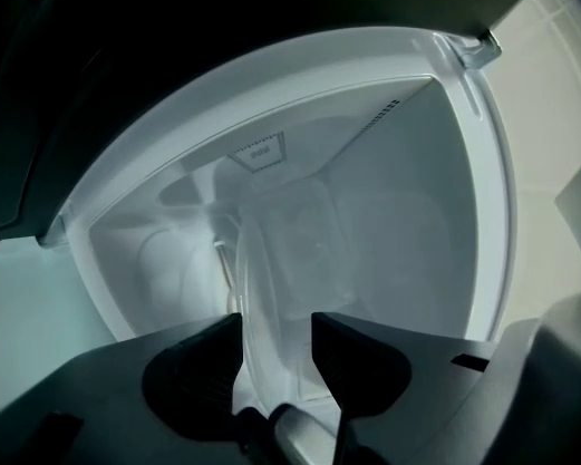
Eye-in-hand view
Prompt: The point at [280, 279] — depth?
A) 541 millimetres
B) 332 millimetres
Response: B

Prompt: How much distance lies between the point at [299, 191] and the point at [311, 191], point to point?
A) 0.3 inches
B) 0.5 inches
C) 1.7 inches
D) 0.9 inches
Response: D

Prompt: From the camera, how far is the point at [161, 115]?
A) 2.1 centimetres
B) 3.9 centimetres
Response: B

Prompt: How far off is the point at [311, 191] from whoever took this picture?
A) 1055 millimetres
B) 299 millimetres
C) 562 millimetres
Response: B

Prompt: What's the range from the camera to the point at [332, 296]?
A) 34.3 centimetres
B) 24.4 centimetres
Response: A

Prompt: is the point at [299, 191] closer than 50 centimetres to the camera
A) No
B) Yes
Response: B

